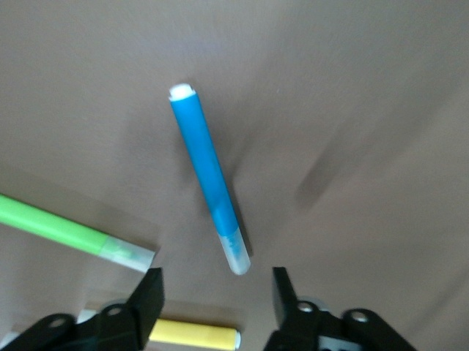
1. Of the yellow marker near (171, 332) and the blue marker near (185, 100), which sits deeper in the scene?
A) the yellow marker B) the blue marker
A
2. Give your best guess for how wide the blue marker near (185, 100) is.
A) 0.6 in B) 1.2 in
A
